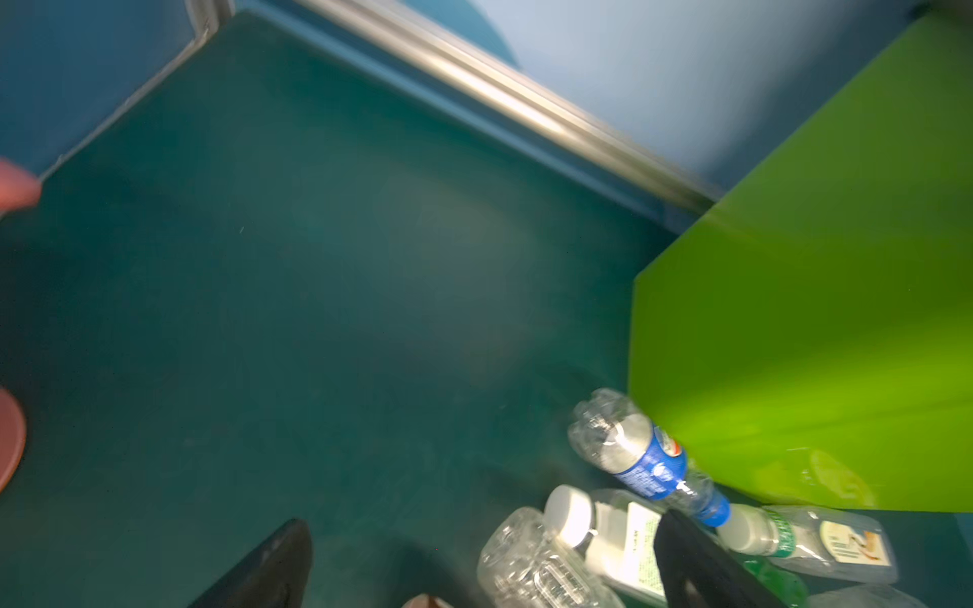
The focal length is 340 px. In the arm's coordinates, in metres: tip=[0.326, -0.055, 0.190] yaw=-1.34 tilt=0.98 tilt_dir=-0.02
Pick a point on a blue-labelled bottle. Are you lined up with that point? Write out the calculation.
Blue-labelled bottle: at (616, 438)
Spot straight below the gripper: (388, 521)
Offset right in the image: about 0.169 m
Offset up in the image: about 0.054 m
Image right, in the arm's axes = (cos(yaw), sin(yaw)) = (cos(-1.34), sin(-1.34)) = (0.229, -0.973)
Image up, in the arm's axes = (-sin(yaw), cos(yaw)) = (0.973, 0.229)
Move = offset right * image right + offset up * image up = 0.169 * (0.229, -0.973) + 0.054 * (0.973, 0.229) = (0.091, -0.152) m
Target = tip + move = (0.326, -0.055) + (0.091, -0.152) = (0.417, -0.207) m
Length of the move = sqrt(0.091^2 + (-0.152)^2) = 0.177 m
Lined up (within 0.02 m)? 0.177 >= 0.02, so no
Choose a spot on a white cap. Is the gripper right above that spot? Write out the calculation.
White cap: at (569, 503)
Spot straight below the gripper: (388, 521)
Offset right in the image: about 0.129 m
Offset up in the image: about 0.010 m
Image right, in the arm's axes = (cos(yaw), sin(yaw)) = (cos(-1.34), sin(-1.34)) = (0.229, -0.973)
Image up, in the arm's axes = (-sin(yaw), cos(yaw)) = (0.973, 0.229)
Move = offset right * image right + offset up * image up = 0.129 * (0.229, -0.973) + 0.010 * (0.973, 0.229) = (0.039, -0.123) m
Target = tip + move = (0.326, -0.055) + (0.039, -0.123) = (0.365, -0.178) m
Length of the move = sqrt(0.039^2 + (-0.123)^2) = 0.129 m
Lined up (within 0.02 m)? 0.129 >= 0.02, so no
